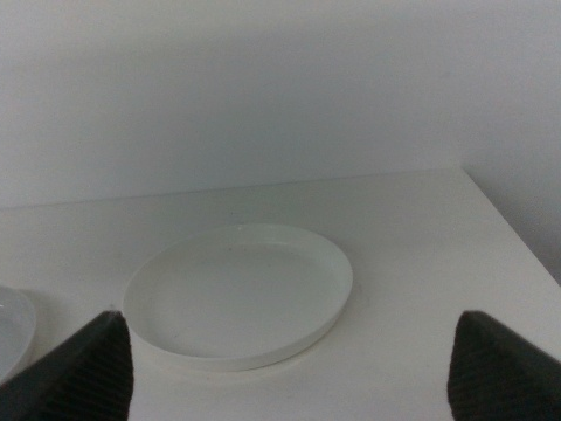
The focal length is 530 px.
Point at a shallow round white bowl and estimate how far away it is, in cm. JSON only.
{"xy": [235, 298], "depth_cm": 44.0}
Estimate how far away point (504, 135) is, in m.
0.618
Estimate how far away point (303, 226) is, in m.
0.549
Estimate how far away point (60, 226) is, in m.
0.608
